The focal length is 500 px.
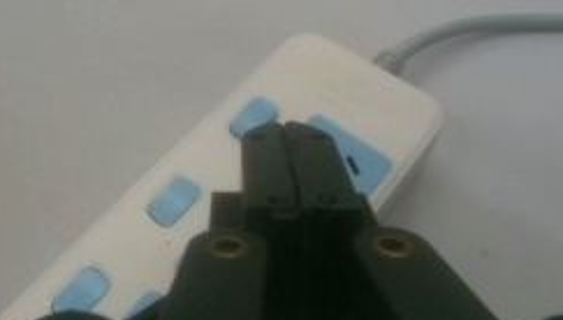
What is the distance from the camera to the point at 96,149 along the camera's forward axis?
215mm

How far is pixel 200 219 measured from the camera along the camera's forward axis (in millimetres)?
167

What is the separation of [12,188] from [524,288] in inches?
7.99

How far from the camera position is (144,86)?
0.232 metres

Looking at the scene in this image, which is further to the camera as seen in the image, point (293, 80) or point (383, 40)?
point (383, 40)

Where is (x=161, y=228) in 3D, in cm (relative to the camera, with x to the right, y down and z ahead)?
(-4.0, 2.3, 16.6)

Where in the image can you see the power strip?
[334,84]

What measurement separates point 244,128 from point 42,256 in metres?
0.094

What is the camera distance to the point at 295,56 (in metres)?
0.203

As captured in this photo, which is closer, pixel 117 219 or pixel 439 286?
pixel 439 286

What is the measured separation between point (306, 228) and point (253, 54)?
17.1cm

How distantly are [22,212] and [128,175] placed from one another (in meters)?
0.046

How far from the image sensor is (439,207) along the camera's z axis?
203 mm

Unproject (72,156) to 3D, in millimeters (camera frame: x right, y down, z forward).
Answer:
(-91, -2, 213)

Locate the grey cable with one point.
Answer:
(559, 24)

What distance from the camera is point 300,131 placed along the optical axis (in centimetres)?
12.8

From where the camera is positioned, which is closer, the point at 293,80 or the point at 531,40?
the point at 293,80

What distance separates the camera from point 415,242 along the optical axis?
3.03 inches

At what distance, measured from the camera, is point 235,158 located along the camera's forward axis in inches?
7.04
